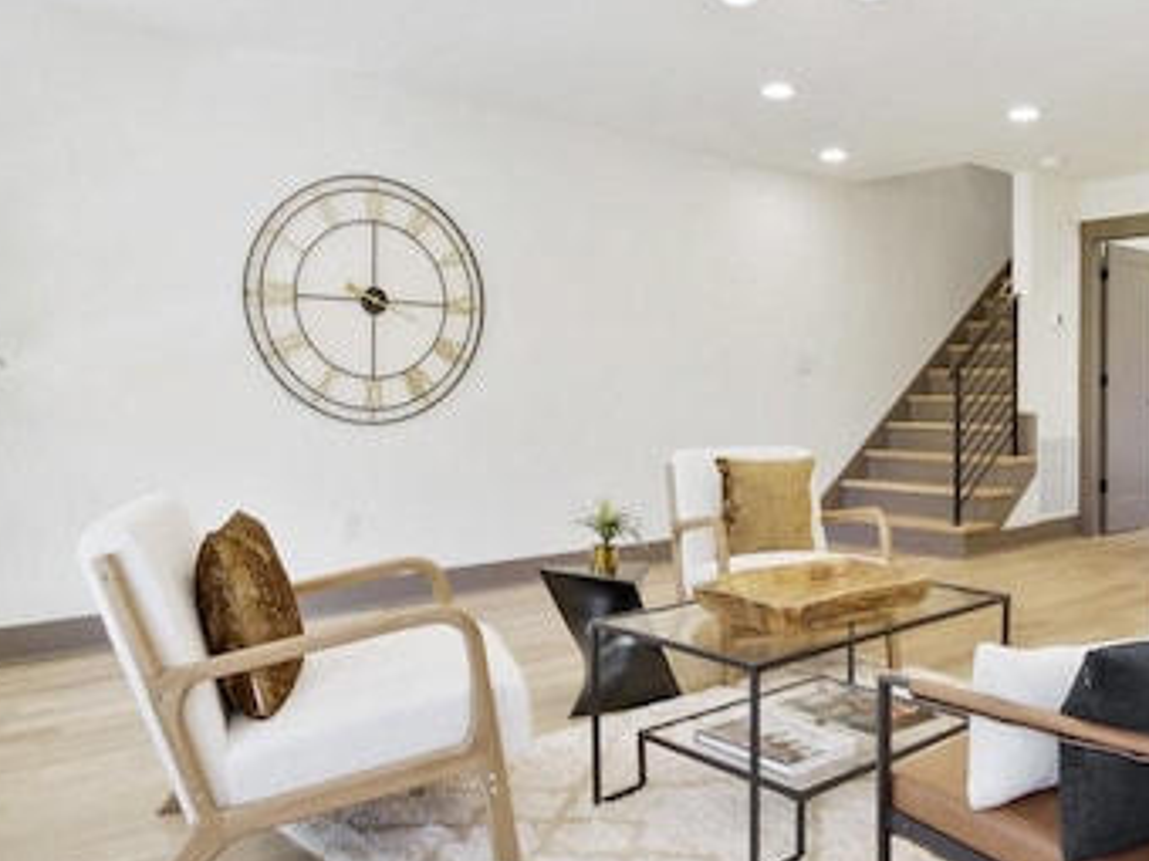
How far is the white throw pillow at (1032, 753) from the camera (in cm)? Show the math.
Opposite edges: (998, 644), (998, 807)
Physical size ≈ 27.1 cm
Size in pixels = 807 − 644 = 163 px
Focal length ≈ 1000 px
Depth = focal length × physical size / size in pixels = 1000 × 27.1 / 163 = 166.3 cm
